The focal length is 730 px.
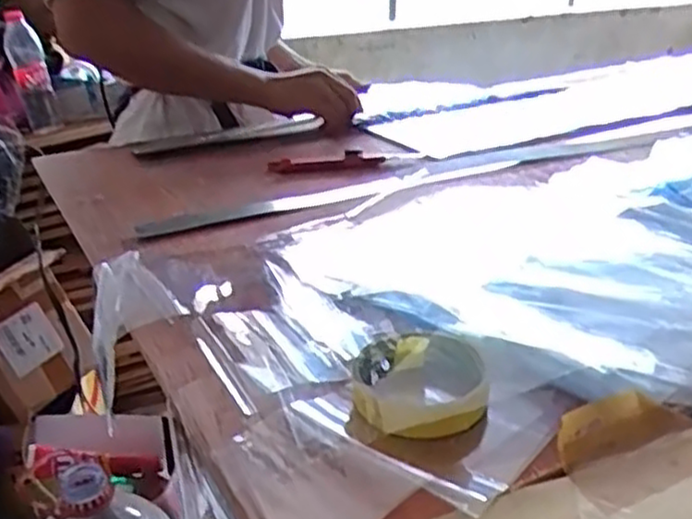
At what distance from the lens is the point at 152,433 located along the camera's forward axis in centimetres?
133.8

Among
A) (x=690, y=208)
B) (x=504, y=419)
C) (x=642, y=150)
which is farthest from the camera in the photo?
(x=642, y=150)

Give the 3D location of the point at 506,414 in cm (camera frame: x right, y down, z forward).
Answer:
(9.7, 9.3, 43.8)

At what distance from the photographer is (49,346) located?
128.8 cm

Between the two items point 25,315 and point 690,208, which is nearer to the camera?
point 690,208

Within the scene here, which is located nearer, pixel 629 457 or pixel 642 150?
pixel 629 457

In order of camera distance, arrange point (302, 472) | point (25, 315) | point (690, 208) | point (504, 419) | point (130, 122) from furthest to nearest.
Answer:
point (25, 315), point (130, 122), point (690, 208), point (504, 419), point (302, 472)

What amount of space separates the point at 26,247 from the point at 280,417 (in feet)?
3.090

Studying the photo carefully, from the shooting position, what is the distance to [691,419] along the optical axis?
432mm

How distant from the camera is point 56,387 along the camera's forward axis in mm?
1303

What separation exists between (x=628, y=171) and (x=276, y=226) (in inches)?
15.65

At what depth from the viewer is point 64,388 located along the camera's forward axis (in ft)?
4.337

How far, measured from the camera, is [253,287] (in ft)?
1.957

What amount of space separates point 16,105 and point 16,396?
20.74 inches

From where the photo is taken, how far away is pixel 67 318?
1298 millimetres

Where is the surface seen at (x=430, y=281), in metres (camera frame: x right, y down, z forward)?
(0.084, 0.022, 0.727)

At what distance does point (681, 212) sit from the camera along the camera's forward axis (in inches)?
24.40

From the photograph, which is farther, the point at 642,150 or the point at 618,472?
the point at 642,150

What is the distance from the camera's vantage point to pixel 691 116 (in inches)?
39.57

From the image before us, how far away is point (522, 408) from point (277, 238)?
1.041ft

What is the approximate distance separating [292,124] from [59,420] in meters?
0.682

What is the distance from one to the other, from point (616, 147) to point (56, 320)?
37.92 inches

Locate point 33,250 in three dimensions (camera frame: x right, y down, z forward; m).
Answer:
(-0.513, -0.014, 1.222)
